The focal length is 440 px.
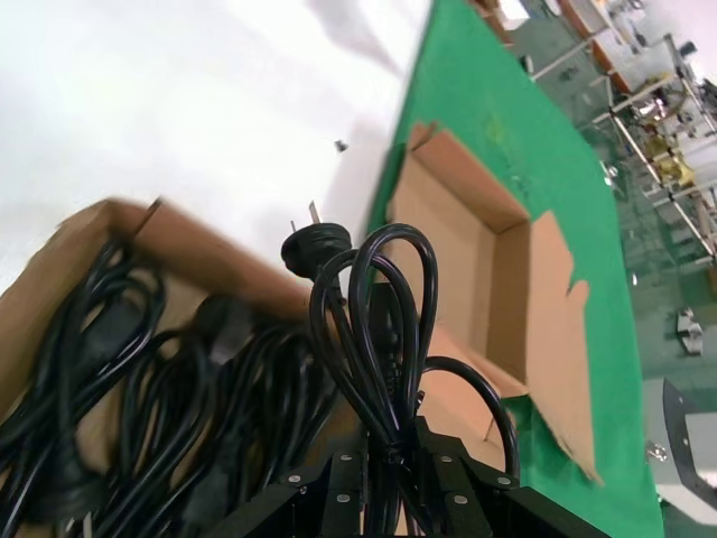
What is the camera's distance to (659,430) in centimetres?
197.4

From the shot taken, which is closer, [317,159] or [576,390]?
[317,159]

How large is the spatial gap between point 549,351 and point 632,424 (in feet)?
0.801

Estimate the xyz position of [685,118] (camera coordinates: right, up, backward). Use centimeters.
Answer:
(303.4, 143.7, -406.0)

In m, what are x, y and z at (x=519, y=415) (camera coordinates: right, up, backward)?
(0.173, -0.157, -0.478)

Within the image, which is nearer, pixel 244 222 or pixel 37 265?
pixel 37 265

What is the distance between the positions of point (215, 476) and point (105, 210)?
0.169 m

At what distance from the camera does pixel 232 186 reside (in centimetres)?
36.5

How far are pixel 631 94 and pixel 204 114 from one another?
5.095 metres

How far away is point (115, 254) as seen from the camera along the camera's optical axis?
10.16 inches

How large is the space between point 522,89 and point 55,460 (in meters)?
0.912

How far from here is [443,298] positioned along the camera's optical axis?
479mm

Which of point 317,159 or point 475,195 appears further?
point 475,195

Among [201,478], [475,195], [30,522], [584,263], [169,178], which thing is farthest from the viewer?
[584,263]

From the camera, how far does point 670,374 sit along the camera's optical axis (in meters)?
2.994

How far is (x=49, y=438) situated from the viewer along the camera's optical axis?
0.213m

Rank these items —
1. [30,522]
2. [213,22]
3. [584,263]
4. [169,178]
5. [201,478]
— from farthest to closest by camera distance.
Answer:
1. [584,263]
2. [213,22]
3. [169,178]
4. [201,478]
5. [30,522]

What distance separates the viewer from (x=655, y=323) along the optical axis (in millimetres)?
3173

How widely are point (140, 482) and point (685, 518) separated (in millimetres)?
3023

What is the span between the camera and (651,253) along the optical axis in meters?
3.682

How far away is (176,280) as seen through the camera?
11.78 inches

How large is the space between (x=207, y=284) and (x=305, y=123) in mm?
218

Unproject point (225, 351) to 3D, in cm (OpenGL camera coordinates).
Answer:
(-8.4, -4.9, -27.2)
